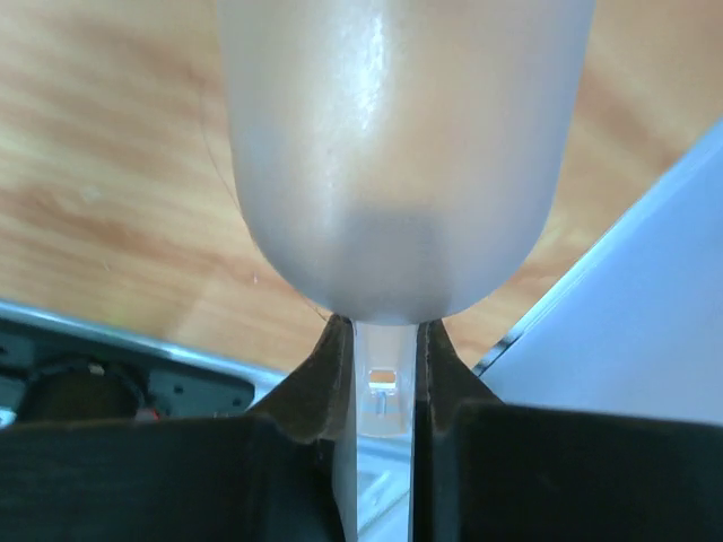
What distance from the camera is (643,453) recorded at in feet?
0.101

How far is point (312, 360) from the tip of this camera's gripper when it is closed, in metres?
0.047

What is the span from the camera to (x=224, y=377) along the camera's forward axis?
33.3 cm

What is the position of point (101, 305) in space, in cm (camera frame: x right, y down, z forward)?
(-15.2, 2.0, 29.0)

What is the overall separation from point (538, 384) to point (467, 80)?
1.216ft

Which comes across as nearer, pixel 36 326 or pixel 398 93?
pixel 398 93

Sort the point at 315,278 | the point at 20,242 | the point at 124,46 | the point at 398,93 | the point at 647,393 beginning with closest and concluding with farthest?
the point at 398,93, the point at 315,278, the point at 124,46, the point at 20,242, the point at 647,393

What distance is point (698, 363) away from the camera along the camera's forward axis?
292 millimetres

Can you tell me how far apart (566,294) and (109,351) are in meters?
0.313

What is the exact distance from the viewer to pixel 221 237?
0.892 feet

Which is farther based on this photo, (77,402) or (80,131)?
(77,402)

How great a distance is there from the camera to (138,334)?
0.308 meters

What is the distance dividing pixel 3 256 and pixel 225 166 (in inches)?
5.06

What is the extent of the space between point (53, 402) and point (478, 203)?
0.900 feet

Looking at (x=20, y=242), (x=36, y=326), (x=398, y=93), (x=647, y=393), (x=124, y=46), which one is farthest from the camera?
(x=647, y=393)

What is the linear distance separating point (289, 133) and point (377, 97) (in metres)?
0.018

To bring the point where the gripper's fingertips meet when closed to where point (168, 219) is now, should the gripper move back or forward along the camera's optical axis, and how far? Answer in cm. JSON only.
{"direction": "forward", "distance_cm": 11.0}

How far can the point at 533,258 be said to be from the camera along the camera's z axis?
1.032 feet

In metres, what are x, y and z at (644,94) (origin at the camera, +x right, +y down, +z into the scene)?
(0.152, -0.095, 0.251)

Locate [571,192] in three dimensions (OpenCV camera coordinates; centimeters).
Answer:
(12.6, -4.7, 28.5)

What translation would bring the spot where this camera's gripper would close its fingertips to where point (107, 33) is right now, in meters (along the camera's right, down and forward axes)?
(-0.105, -0.115, 0.053)

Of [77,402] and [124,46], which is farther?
[77,402]

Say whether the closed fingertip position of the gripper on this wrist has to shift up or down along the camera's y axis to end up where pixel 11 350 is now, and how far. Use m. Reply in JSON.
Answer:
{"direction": "down", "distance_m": 0.030}

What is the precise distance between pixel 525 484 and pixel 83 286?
0.293 metres

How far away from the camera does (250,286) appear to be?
29.6 centimetres

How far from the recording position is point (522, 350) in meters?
0.408

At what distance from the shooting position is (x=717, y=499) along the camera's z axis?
2.9cm
